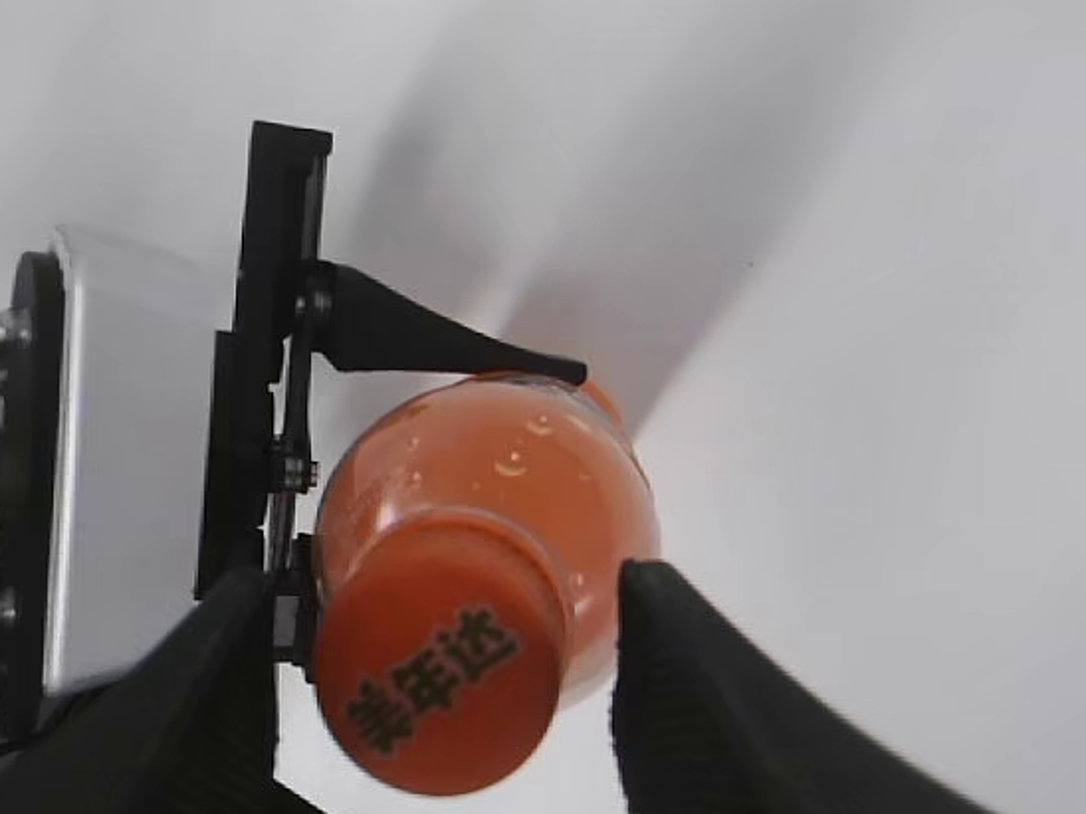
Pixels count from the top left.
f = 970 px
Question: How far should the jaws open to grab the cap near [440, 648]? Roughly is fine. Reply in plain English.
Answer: The true width of the cap near [440, 648] is 3 cm.

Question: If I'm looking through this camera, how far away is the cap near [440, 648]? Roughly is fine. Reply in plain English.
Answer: The distance from the camera to the cap near [440, 648] comes out to 11 cm.

